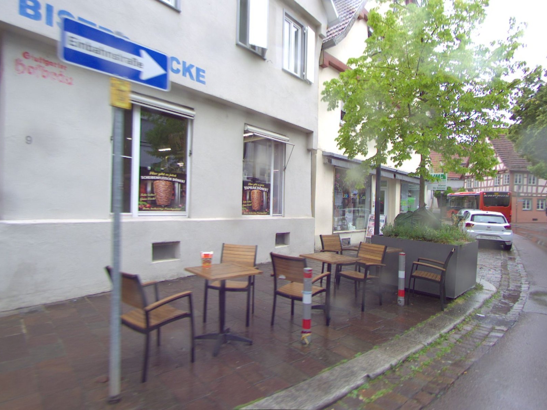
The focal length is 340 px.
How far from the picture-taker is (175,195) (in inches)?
249

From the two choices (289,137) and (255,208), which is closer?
(255,208)

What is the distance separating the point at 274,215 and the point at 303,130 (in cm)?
261

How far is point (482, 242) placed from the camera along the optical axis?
13.4 meters

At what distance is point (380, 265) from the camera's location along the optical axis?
526 cm

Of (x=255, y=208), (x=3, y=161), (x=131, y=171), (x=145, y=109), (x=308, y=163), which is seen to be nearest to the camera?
(x=145, y=109)

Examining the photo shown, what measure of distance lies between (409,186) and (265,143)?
38.5 feet

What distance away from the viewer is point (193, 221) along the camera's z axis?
21.2 feet

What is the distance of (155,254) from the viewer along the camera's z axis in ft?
19.7

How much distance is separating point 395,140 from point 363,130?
0.58 meters

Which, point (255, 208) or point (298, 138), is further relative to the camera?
point (298, 138)

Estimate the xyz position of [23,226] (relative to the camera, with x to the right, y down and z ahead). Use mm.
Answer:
(-3255, 263, 4366)

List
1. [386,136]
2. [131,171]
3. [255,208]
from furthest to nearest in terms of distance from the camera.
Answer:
[255,208] > [386,136] > [131,171]

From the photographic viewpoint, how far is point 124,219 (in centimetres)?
546

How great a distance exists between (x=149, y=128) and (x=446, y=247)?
4.93 meters

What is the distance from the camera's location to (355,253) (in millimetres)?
5408

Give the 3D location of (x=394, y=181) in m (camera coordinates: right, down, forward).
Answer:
(5.46, -1.02, 15.24)

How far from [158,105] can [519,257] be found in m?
11.8

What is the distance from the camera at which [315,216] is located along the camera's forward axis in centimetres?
1054

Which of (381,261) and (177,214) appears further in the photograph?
(177,214)

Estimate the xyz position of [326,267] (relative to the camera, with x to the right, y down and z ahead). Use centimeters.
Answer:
(172, 195, 1095)

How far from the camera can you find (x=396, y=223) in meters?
6.45

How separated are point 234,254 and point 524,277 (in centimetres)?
704
